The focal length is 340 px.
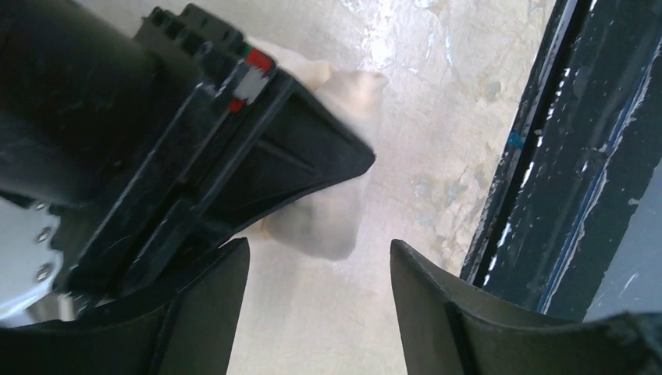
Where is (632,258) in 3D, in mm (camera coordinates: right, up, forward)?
(249, -59, 279)

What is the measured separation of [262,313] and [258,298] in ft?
0.04

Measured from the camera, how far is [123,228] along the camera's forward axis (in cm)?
9.4

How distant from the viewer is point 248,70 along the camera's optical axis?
0.09m

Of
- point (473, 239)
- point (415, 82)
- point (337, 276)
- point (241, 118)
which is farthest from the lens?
point (473, 239)

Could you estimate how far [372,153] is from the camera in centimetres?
17.5

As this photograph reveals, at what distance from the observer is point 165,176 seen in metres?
0.09

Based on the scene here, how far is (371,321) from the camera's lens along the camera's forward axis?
0.24 m

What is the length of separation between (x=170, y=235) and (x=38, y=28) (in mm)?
62

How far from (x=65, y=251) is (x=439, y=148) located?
192 mm

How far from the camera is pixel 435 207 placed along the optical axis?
22.6cm

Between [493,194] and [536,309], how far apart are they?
112 mm

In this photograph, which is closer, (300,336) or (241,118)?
(241,118)

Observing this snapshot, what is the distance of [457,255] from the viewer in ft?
0.80

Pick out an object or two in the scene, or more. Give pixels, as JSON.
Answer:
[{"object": "underwear", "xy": [336, 226]}]

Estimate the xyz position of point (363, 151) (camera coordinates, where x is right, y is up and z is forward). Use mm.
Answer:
(14, 19, 168)

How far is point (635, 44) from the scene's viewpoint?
0.731ft

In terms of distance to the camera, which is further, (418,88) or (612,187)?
(612,187)
